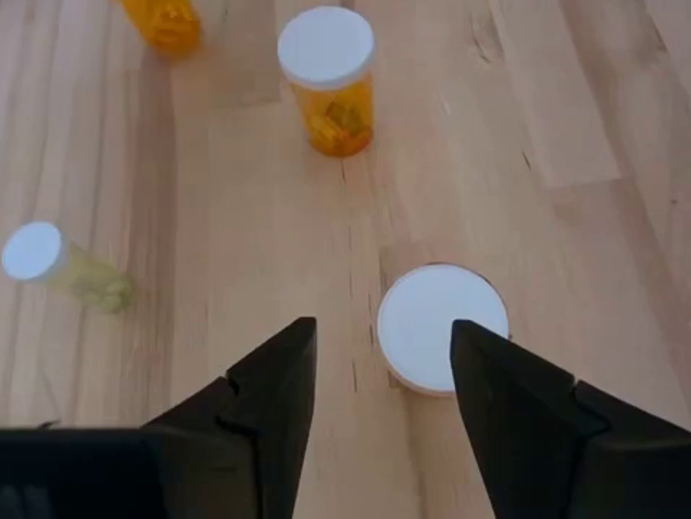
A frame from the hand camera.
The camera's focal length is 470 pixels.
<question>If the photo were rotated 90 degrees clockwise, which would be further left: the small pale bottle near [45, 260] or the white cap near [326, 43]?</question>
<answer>the small pale bottle</answer>
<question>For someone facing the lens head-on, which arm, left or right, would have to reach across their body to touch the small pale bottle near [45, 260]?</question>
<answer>left</answer>
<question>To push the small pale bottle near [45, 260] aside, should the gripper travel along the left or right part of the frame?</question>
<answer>left</answer>
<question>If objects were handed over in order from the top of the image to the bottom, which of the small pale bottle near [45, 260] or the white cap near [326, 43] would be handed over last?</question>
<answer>the small pale bottle</answer>
